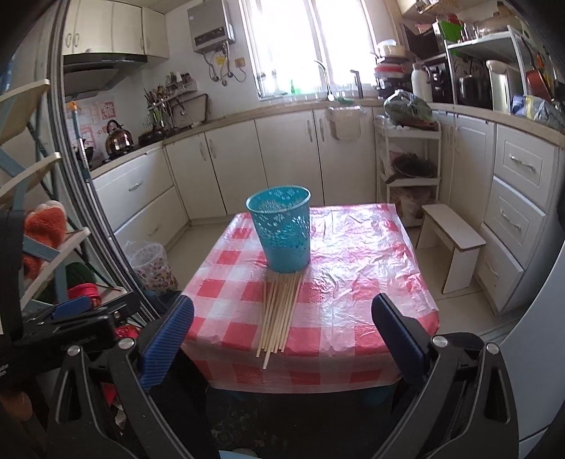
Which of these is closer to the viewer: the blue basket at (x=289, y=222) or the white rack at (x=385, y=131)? blue basket
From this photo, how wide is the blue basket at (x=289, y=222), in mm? 105
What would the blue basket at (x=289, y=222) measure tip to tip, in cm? 19.2
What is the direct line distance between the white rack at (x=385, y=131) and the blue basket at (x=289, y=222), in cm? 89.2
